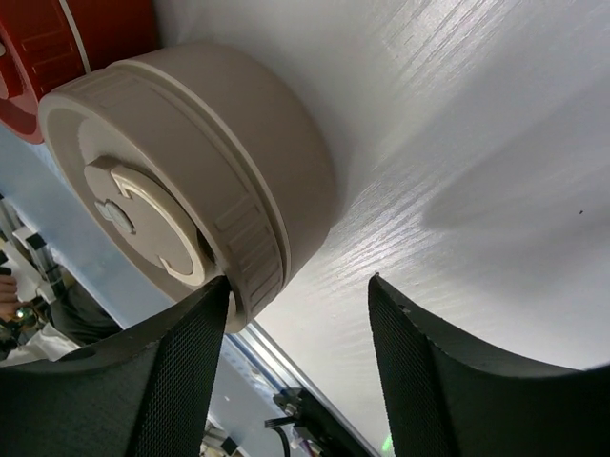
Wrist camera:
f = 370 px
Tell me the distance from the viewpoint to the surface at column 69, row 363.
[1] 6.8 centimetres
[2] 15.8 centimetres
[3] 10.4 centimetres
1
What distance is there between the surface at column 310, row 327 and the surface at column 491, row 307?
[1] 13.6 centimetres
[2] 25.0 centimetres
1
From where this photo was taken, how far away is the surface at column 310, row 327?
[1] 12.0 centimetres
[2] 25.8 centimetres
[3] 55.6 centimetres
2
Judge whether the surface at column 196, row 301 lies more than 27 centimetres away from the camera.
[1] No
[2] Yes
1
